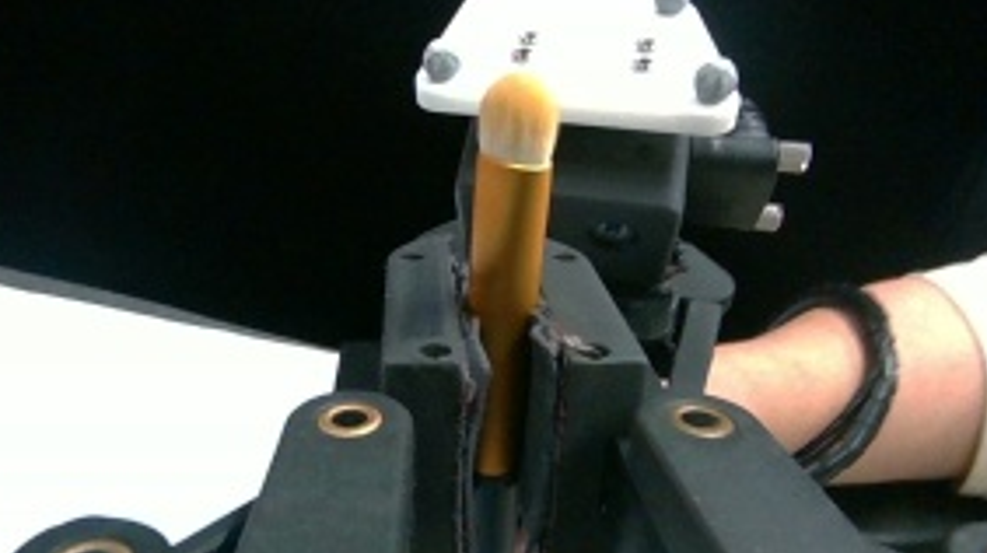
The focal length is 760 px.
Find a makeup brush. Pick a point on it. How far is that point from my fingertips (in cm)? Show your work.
Where the fingertips would meet: pixel (474, 327), depth: about 11.4 cm
Makeup brush: pixel (519, 110), depth: about 8.2 cm
Ahead = object depth - fingertip depth = 8.2 - 11.4 = -3.2 cm
Right of the fingertips: about 0.2 cm
Down from the fingertips: about -2.6 cm
Straight-line distance = sqrt(ahead^2 + right^2 + down^2) = sqrt((-3.2)^2 + 0.2^2 + (-2.6)^2) = 4.1 cm
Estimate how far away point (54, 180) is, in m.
1.342
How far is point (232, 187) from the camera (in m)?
1.307
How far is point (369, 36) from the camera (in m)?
1.175
